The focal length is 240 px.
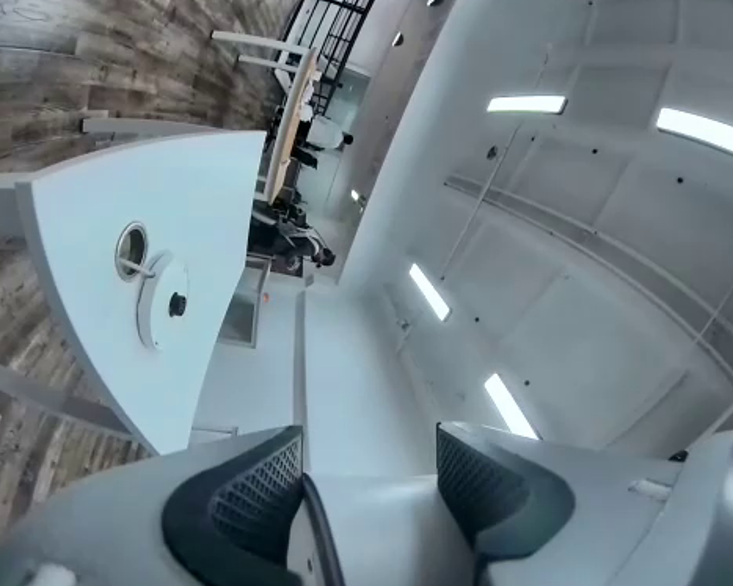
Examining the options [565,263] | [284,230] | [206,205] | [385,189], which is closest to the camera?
[206,205]

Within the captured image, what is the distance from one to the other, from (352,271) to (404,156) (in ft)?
7.110

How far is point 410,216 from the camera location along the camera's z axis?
13.175 feet

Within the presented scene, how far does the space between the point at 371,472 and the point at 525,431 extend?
1.537m

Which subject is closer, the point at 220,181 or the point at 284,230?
the point at 220,181

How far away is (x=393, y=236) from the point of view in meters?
4.188

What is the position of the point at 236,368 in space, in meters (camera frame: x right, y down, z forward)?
(-1.603, 0.907, 2.599)

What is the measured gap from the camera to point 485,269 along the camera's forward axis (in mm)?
2772

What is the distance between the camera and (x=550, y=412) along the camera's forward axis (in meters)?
1.617

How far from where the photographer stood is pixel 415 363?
3212mm

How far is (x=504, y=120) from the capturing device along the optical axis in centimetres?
276.7

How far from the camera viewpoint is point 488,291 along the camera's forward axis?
2.652m

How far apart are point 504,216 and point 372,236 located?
2202 millimetres

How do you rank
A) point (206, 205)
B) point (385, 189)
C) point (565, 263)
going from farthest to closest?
1. point (385, 189)
2. point (565, 263)
3. point (206, 205)

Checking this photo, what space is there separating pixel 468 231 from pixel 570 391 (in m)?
2.396

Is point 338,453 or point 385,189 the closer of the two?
point 338,453

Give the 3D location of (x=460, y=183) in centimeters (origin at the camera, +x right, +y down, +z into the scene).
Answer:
(147.1, -174.7, 345.0)

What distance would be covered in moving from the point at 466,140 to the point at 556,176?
1788mm

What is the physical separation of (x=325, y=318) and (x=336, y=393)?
1.468 meters

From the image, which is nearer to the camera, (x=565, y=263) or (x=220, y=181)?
(x=220, y=181)

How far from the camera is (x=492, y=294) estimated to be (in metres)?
2.605

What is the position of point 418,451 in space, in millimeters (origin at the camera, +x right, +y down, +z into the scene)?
(603, 1823, 2354)

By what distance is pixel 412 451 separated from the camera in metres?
2.339
